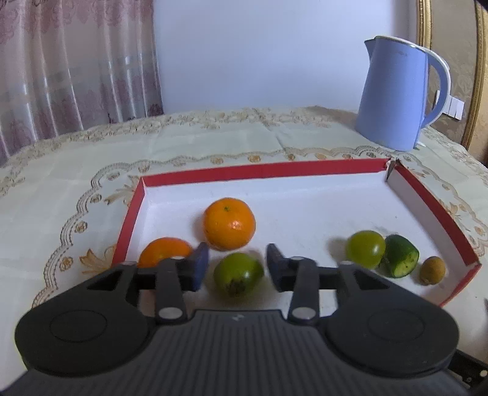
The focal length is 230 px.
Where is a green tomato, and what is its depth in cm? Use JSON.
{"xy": [238, 273], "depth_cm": 13.5}
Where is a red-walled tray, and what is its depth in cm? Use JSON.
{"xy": [262, 169], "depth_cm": 24.0}
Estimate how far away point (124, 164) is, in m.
0.313
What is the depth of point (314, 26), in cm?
73.9
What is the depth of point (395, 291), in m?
0.061
